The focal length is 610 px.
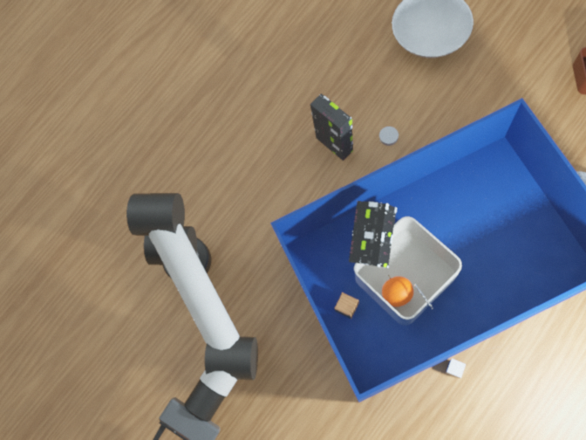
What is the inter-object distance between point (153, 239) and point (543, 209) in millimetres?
875

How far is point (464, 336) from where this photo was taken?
4.382ft

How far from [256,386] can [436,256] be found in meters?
0.501

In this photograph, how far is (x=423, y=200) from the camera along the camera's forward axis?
1443 mm

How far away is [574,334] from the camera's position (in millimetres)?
1315

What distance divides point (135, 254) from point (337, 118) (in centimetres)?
59.6

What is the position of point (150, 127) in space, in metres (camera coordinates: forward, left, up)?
(1.595, 0.378, 0.246)

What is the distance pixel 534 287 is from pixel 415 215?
0.302 metres

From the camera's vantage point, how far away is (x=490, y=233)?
1.400m

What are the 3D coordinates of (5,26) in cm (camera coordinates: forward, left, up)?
(176.0, 84.8, 57.0)

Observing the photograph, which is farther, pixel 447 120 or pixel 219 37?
pixel 219 37

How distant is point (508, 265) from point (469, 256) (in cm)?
8.6

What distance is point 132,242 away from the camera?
1.498 metres

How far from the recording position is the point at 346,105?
1548 millimetres

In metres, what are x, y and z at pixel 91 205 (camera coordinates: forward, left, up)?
(1.543, 0.520, 0.037)

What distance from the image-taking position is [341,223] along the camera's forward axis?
4.750ft

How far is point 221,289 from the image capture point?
1434 mm

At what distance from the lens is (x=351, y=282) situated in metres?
1.401

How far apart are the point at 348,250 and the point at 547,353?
1.556 feet
